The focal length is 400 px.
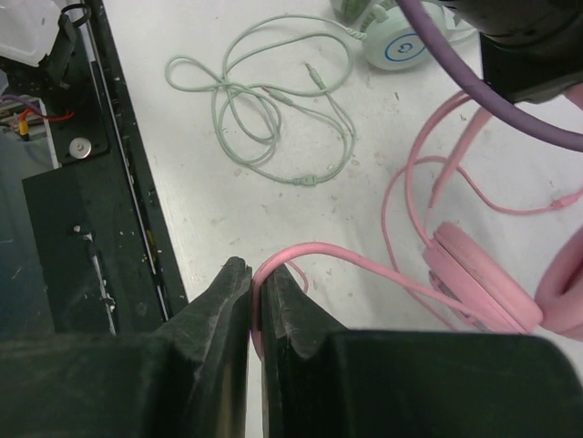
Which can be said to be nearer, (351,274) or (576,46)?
(576,46)

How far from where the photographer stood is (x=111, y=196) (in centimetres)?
50.0

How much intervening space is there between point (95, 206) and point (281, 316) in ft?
1.573

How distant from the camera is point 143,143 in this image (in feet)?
1.698

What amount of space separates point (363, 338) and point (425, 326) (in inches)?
19.92

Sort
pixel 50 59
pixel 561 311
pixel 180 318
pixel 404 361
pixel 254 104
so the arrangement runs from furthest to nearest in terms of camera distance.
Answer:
pixel 254 104, pixel 50 59, pixel 561 311, pixel 180 318, pixel 404 361

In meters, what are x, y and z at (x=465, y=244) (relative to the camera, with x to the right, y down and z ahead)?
(0.140, 0.020, 0.329)

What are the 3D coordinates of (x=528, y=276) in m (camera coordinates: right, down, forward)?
(0.298, 0.072, 0.516)

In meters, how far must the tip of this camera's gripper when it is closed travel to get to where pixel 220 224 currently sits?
0.364

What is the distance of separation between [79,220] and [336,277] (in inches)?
13.26

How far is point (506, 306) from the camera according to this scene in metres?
0.312

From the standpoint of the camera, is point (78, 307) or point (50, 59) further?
point (78, 307)

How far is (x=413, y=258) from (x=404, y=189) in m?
0.090

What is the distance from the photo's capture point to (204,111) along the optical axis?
1.735 ft

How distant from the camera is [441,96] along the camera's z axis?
55.1 centimetres

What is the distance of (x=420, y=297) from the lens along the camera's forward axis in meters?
0.503

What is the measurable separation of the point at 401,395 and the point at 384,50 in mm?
531

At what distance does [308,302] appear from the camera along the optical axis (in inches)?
3.91

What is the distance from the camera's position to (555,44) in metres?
0.228

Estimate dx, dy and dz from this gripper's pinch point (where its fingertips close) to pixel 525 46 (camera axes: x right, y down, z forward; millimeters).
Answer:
(146, -115, 83)

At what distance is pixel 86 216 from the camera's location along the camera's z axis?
0.492 meters

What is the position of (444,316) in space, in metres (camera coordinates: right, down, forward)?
(0.188, 0.120, 0.501)

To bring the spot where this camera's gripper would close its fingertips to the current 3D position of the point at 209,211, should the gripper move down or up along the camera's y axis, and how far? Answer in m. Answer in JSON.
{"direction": "up", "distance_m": 0.028}

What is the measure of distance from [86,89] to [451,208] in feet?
1.660

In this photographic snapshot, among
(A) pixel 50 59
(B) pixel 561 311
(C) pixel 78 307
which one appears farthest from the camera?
(C) pixel 78 307

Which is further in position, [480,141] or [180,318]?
[480,141]

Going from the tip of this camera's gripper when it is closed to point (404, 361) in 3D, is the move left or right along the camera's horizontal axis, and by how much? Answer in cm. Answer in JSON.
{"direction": "right", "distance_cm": 2.3}
